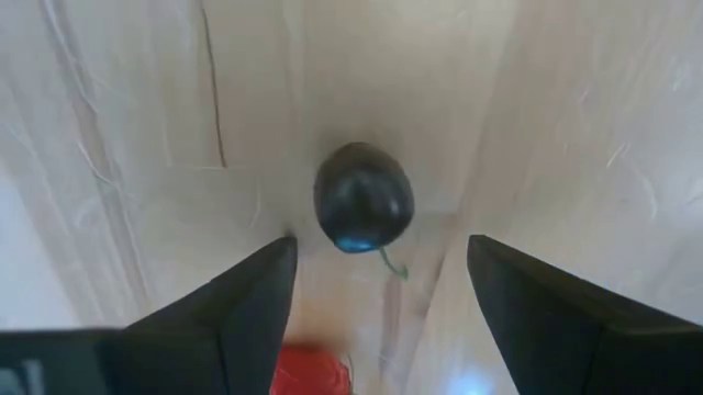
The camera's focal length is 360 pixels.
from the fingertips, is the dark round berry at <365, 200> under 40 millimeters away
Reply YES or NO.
YES
